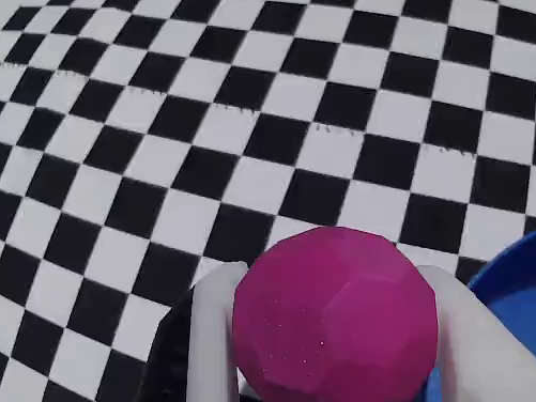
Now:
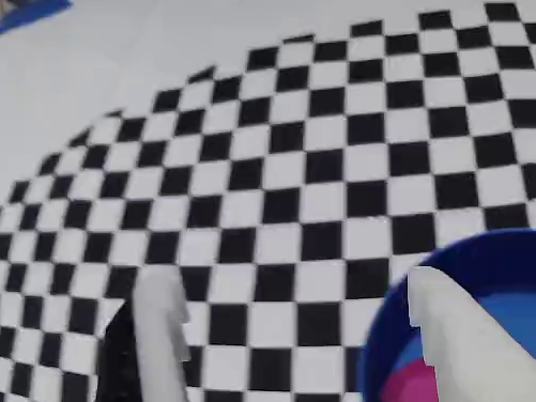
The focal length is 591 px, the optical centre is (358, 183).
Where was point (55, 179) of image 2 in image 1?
[69, 11]
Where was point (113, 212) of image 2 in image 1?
[131, 63]
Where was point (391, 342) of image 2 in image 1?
hidden
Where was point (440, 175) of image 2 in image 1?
out of view
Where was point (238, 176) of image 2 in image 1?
[299, 57]
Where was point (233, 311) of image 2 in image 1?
[254, 222]
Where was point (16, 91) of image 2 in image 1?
out of view
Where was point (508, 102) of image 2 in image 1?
out of view
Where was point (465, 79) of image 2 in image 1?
out of view
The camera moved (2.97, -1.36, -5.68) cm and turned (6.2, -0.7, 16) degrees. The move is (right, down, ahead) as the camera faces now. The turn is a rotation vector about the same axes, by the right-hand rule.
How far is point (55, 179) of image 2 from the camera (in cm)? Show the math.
Same point in image 1: (69, 11)
Lens distortion: too large to triangulate
Depth by eye ~ 31.5 cm
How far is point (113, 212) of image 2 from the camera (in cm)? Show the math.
Same point in image 1: (131, 63)
Lens distortion: too large to triangulate
Depth by eye ~ 29.0 cm
